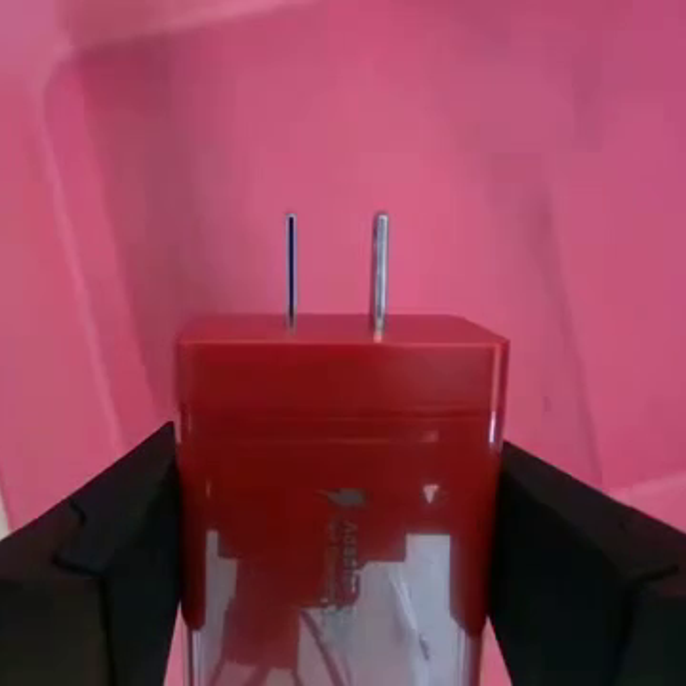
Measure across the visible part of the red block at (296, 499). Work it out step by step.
Real size ≈ 4.2 cm
Edges: (183, 499), (492, 499)
Apparent size = 492 - 183 = 309 px
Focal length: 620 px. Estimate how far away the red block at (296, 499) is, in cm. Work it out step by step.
Depth = focal length × real size / apparent size = 620 × 4.2 / 309 = 8.4 cm
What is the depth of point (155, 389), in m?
0.18
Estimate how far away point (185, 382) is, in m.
0.08
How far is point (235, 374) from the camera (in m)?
0.08
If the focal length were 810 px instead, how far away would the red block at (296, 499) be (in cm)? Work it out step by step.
Depth = focal length × real size / apparent size = 810 × 4.2 / 309 = 11.0 cm
